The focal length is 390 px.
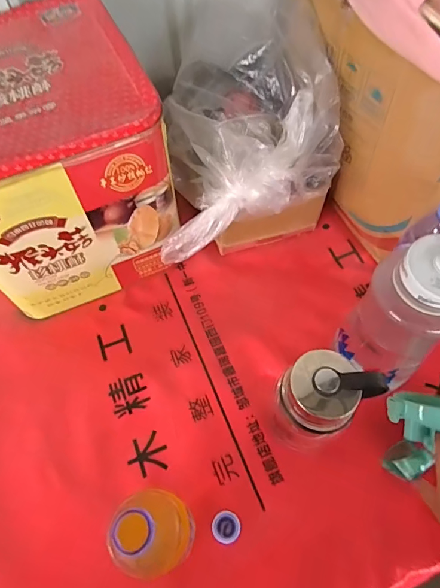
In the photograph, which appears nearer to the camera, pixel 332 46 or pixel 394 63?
pixel 394 63

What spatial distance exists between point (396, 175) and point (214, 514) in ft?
1.551

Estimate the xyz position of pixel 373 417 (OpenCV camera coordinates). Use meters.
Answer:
(0.190, 0.152, 0.480)

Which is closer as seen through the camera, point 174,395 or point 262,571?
point 262,571

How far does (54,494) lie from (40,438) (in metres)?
0.072

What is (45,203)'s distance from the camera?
0.417 metres

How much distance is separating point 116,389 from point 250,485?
0.705 feet

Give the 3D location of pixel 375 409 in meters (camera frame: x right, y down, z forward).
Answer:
(0.193, 0.143, 0.480)

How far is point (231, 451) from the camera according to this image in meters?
0.494

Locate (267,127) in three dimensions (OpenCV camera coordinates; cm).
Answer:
(6.2, -21.6, 50.5)

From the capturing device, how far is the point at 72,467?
49.3 cm

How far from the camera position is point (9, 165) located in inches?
14.36

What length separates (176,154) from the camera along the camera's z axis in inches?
21.25

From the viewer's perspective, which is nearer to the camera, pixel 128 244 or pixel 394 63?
pixel 394 63

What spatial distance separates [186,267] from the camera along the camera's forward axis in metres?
0.632

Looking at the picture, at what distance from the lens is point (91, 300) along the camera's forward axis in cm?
60.1

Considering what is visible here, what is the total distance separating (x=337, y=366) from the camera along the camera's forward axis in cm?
36.0

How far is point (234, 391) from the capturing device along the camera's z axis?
0.529 meters

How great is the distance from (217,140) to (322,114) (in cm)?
13.8

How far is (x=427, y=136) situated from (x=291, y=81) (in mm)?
168

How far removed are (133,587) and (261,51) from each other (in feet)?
2.077
